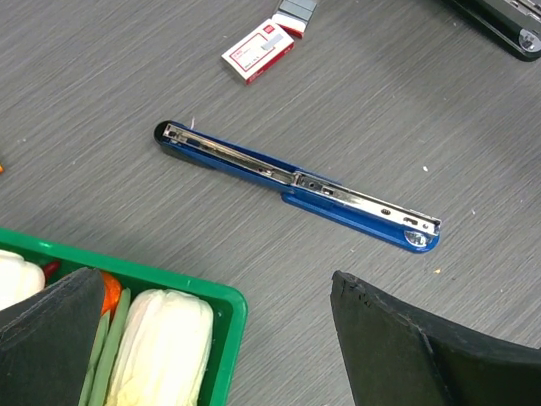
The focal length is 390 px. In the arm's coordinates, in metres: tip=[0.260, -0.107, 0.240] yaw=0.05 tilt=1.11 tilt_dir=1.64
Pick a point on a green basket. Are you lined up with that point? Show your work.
Green basket: pixel (227, 302)
Where the gripper would land, going straight down: (227, 302)
Error right in the picture ≈ 0.000 m
Error up in the picture ≈ 0.000 m
Picture right, in the arm's axes = (cos(yaw), sin(yaw)) = (cos(0.05), sin(0.05)) = (0.999, 0.050)
Picture up, in the arm's axes = (-sin(yaw), cos(yaw)) = (-0.050, 0.999)
Move = error right · picture right + error up · picture up = 0.000 · (0.999, 0.050) + 0.000 · (-0.050, 0.999) = (0.000, 0.000) m
Goal = tip + move = (0.260, -0.107) + (0.000, 0.000) = (0.260, -0.107) m
Length of the move = √(0.000² + 0.000²) = 0.000 m
Lined up (within 0.02 m)? 0.000 < 0.02, so yes
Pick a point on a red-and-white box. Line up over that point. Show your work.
Red-and-white box: pixel (256, 53)
Where the gripper would land, going straight down: (227, 302)
Error right in the picture ≈ 0.031 m
Error up in the picture ≈ 0.257 m
Picture right, in the arm's axes = (cos(yaw), sin(yaw)) = (cos(0.05), sin(0.05)) = (0.999, 0.050)
Picture up, in the arm's axes = (-sin(yaw), cos(yaw)) = (-0.050, 0.999)
Move = error right · picture right + error up · picture up = 0.031 · (0.999, 0.050) + 0.257 · (-0.050, 0.999) = (0.018, 0.258) m
Goal = tip + move = (0.260, -0.107) + (0.018, 0.258) = (0.278, 0.151) m
Length of the move = √(0.018² + 0.258²) = 0.259 m
Already lined up (within 0.02 m)? 0.259 ≥ 0.02, so no
